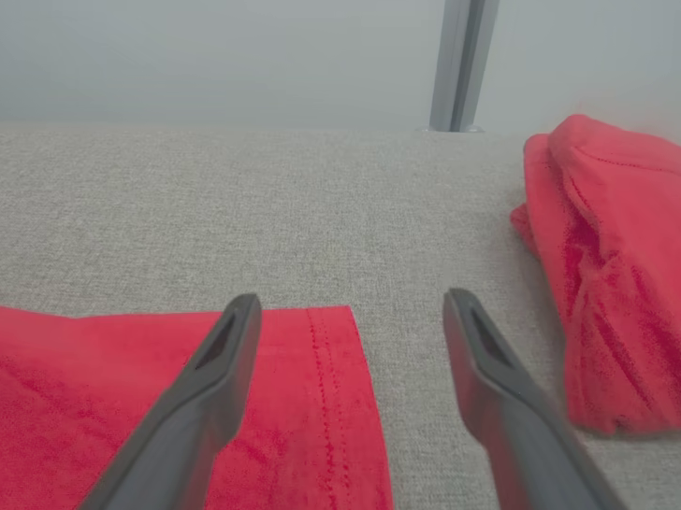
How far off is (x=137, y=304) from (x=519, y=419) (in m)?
0.174

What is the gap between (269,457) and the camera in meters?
0.137

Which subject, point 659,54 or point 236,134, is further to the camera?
point 659,54

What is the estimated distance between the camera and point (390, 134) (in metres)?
0.371

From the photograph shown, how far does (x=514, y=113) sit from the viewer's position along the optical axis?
2.196ft

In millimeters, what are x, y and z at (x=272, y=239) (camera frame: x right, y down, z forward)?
(-36, -8, 241)

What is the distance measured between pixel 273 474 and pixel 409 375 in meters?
0.068

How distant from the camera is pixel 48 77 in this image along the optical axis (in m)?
0.646

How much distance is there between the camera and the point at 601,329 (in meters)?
0.151

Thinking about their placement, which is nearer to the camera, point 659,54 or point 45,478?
point 45,478

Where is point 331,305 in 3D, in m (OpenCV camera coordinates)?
(-0.004, 0.022, 0.191)

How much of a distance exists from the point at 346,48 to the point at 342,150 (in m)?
0.341

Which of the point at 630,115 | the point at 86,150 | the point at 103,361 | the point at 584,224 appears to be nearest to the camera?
the point at 103,361

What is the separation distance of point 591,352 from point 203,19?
2.003ft

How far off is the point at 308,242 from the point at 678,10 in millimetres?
632

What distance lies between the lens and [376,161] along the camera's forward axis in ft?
1.072

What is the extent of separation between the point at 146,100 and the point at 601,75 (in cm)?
63.9

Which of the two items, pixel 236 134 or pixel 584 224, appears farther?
pixel 236 134

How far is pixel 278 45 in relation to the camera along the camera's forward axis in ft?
2.014

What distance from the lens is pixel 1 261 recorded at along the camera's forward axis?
22.1 cm

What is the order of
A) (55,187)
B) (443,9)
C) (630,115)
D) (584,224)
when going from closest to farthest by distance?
1. (584,224)
2. (55,187)
3. (443,9)
4. (630,115)

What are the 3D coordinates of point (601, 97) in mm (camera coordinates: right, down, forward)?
(369, -223, 649)

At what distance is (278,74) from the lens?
0.638 meters
